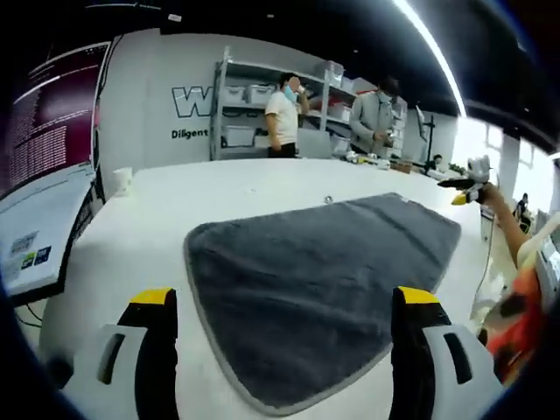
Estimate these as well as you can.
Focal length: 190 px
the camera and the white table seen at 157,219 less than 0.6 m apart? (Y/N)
Y.

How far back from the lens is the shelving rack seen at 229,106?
Approximately 1.841 m.

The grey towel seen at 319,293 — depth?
Approximately 0.201 m.

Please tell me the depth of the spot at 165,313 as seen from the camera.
Approximately 0.070 m.

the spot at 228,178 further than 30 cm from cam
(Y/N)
Y.

